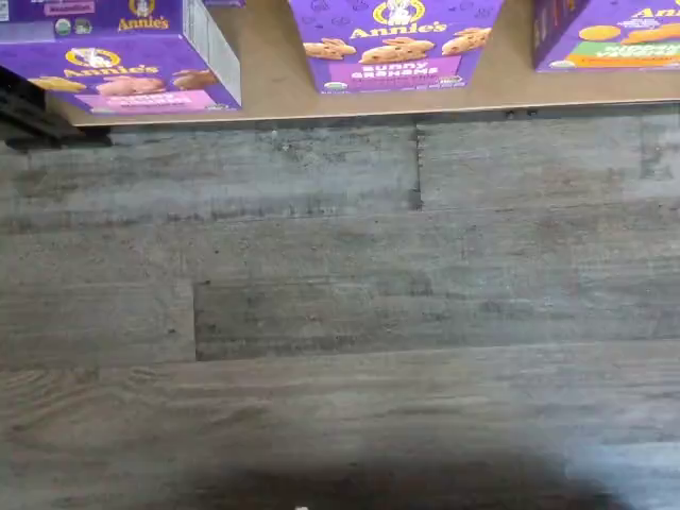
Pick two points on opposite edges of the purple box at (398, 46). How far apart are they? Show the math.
Real size ≈ 13.7 cm
Edge pixels: (304, 46), (482, 46)
Apparent size = 482 - 304 = 178 px
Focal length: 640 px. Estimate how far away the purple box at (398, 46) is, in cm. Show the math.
Distance from the camera = focal length × real size / apparent size = 640 × 13.7 / 178 = 49.3 cm
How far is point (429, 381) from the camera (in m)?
0.646
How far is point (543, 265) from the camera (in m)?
0.648
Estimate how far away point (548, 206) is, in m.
0.651
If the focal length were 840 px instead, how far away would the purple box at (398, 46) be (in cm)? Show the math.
Distance from the camera = focal length × real size / apparent size = 840 × 13.7 / 178 = 64.7 cm
